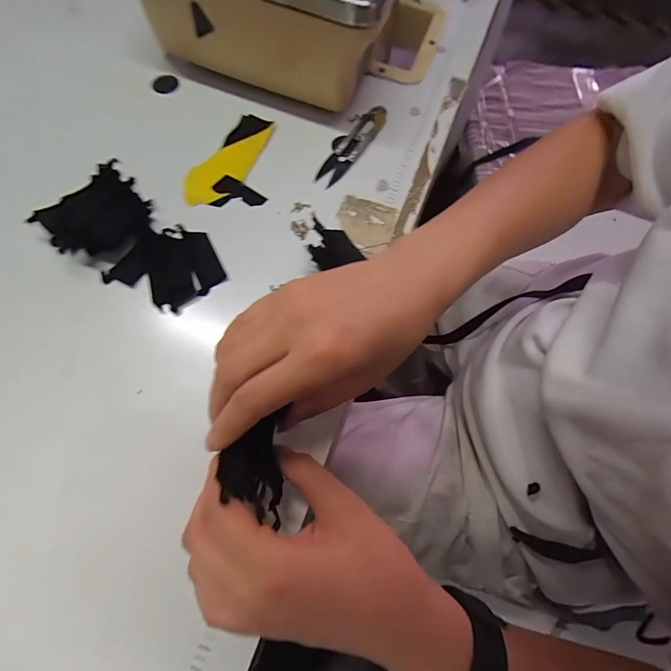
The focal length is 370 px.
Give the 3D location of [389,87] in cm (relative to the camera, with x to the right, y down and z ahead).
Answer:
(5.3, -24.6, 36.7)

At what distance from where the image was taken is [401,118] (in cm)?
35.3

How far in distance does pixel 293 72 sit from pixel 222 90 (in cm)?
7.7

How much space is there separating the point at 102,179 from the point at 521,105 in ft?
3.066

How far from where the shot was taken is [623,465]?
0.243 meters

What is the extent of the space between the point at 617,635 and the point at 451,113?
62.1 cm

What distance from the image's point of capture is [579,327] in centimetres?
32.2

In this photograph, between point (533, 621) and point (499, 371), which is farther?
point (533, 621)

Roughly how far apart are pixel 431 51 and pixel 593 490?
0.442 m

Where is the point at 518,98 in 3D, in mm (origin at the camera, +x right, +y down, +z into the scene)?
(425, -550, 856)

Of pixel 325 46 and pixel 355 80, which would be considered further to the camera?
pixel 355 80

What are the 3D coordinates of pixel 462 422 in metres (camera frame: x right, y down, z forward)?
(0.146, 0.100, 0.422)

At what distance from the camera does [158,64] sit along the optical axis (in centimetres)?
36.7

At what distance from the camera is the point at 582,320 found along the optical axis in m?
0.326

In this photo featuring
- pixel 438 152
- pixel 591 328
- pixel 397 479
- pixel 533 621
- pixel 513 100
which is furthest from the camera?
pixel 513 100

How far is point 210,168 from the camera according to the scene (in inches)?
12.62

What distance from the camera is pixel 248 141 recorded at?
13.25 inches

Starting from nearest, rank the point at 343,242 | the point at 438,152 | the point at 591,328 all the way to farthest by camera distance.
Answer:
1. the point at 343,242
2. the point at 591,328
3. the point at 438,152

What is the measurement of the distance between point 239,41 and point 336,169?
13.7cm

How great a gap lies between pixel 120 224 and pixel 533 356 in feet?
1.212

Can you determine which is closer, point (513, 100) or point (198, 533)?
point (198, 533)

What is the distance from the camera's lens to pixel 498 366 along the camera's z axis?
0.379 meters

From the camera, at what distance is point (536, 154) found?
287 mm
